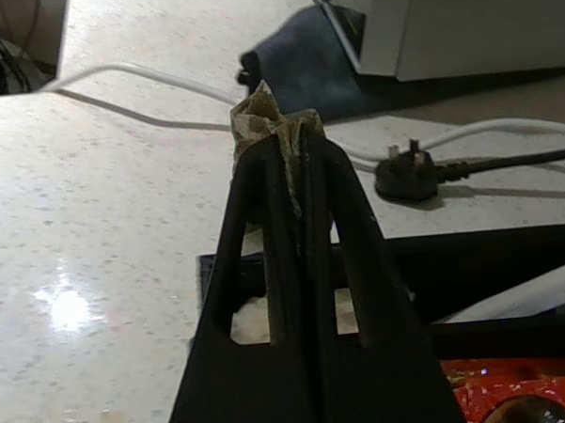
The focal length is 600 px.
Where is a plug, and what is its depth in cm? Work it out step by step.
Position in the image: (405, 173)
Edges: (375, 170), (437, 170)
Span in pixels = 437 − 375 = 62 px
True span ≈ 3.8 cm
Distance = focal length × true span / span in pixels = 600 × 3.8 / 62 = 36.8 cm
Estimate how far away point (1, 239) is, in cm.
36.3
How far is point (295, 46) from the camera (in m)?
0.445
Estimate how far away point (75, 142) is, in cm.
42.6
